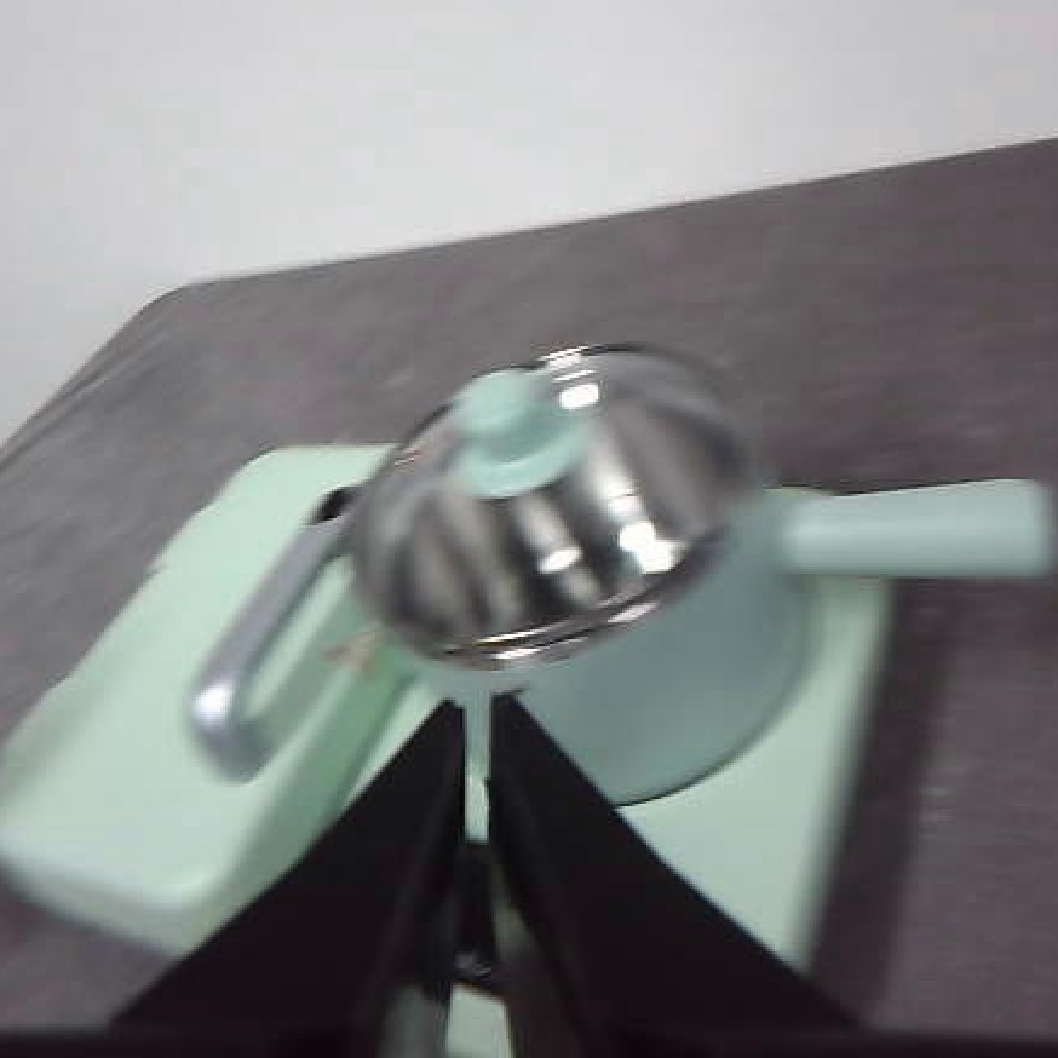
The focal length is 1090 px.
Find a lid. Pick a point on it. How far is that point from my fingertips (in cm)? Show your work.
Where the fingertips would meet: at (481, 735), depth: about 12.3 cm
Lid: at (575, 487), depth: about 37.1 cm
Forward = object depth - fingertip depth = 37.1 - 12.3 = 24.8 cm
Right of the fingertips: about 3.4 cm
Down from the fingertips: about -2.5 cm
Total distance = sqrt(forward^2 + right^2 + down^2) = sqrt(24.8^2 + 3.4^2 + (-2.5)^2) = 25.2 cm
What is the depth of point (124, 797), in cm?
44.5
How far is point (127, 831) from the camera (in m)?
0.430
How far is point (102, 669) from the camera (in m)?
0.518
